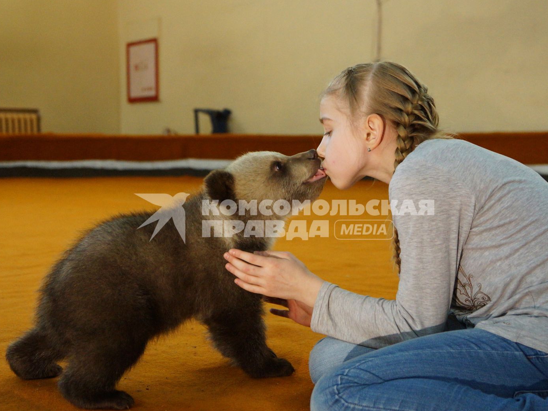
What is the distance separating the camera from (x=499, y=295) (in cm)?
183

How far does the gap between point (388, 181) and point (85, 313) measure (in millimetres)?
1134

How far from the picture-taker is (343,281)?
3973mm

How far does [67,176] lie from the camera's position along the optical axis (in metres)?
12.6

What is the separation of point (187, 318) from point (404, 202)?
39.1 inches

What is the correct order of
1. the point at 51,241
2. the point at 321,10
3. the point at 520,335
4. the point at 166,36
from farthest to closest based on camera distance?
1. the point at 166,36
2. the point at 321,10
3. the point at 51,241
4. the point at 520,335

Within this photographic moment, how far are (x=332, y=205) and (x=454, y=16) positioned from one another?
441 cm

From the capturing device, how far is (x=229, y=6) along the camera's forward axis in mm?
14071

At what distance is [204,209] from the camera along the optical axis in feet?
7.80

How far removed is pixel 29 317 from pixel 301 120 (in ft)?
33.2

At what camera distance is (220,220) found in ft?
7.76

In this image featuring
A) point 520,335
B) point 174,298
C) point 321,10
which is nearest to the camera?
point 520,335

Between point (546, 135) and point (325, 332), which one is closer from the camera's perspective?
point (325, 332)

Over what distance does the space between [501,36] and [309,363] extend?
887 centimetres

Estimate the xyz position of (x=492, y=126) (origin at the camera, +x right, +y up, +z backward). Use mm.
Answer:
(3664, 1330, -10055)

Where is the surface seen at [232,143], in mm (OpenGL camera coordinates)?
(-787, 1177, -11535)

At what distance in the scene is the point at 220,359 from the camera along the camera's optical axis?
8.83 feet

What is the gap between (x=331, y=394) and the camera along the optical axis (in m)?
1.75

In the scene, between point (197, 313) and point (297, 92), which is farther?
point (297, 92)

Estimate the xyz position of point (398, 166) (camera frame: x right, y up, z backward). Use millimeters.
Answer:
(386, 120, -1858)

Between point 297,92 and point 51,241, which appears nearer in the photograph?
point 51,241

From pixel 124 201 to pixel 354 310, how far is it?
6918 mm

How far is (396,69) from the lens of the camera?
202cm
